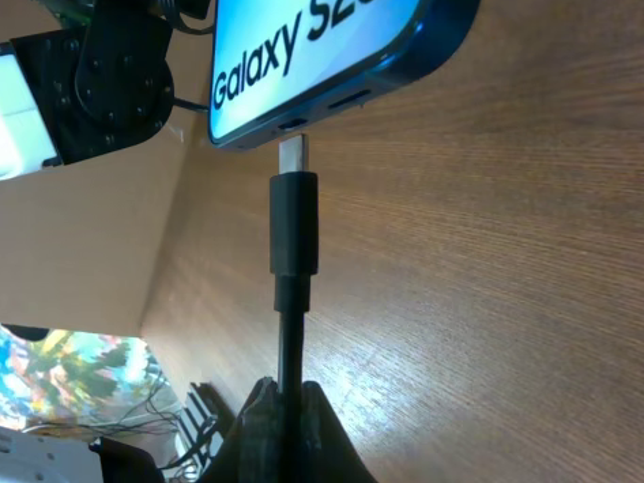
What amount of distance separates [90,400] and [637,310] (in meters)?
2.716

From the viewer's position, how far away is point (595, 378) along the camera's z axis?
21.6cm

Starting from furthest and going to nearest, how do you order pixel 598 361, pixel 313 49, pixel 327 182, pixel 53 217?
pixel 53 217
pixel 327 182
pixel 598 361
pixel 313 49

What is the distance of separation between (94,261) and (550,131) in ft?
2.562

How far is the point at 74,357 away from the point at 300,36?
2.632m

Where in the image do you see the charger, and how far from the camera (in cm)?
[293, 229], 8.7 cm

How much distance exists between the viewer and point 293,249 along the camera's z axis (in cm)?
8.7

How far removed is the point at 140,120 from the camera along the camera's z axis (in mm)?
223

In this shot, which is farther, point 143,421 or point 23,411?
point 143,421

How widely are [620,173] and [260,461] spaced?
0.780 ft

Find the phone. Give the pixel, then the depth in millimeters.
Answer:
[313, 51], 69 millimeters

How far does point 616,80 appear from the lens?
23.9cm

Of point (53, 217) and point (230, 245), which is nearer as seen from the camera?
point (230, 245)

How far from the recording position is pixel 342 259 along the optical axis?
0.388 meters

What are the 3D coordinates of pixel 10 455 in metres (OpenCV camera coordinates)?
(-0.193, 0.132, 0.260)

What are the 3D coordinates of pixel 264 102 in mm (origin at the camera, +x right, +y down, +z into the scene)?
(-11, -26, 83)

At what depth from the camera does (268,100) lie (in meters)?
0.081

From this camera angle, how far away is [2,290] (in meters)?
0.734

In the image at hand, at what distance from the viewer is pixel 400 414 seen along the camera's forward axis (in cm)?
30.2
